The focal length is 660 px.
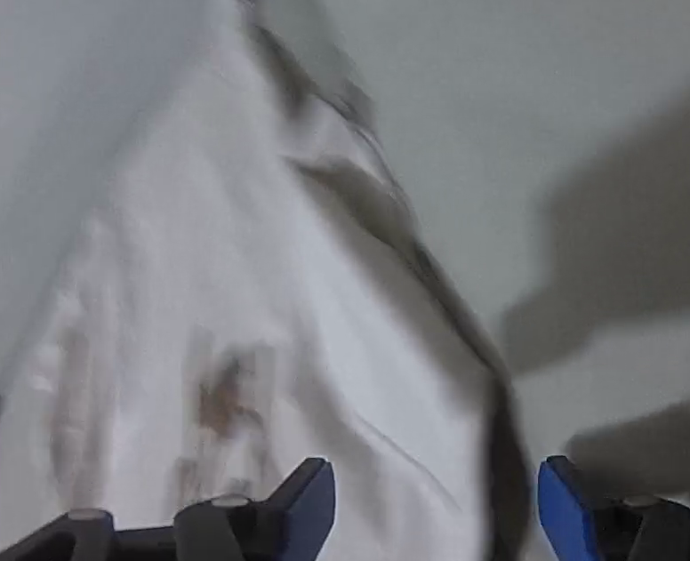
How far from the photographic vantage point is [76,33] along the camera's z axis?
0.487 meters

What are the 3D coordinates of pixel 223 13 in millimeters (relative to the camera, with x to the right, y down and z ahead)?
(-98, -205, 473)

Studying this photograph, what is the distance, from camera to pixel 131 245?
1.748ft

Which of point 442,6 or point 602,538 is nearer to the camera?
point 602,538

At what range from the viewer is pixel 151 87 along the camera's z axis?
0.516 meters

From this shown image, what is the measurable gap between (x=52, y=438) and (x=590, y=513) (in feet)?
2.030

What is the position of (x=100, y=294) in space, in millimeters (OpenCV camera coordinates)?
(-223, 10, 569)

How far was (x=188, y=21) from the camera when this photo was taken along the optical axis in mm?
479

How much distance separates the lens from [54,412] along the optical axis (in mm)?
610

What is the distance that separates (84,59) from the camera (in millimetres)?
502

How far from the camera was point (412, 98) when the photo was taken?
0.752 ft

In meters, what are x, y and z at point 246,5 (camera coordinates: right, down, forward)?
(-0.079, -0.208, 0.467)

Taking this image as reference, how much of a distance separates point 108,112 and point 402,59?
0.381 metres

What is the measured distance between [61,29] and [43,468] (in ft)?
1.379

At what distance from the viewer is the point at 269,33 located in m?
0.459

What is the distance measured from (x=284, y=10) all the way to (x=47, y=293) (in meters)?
0.419

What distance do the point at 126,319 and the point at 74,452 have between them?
14.5 cm

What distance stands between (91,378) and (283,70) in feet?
1.019

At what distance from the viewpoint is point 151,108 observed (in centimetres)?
53.0
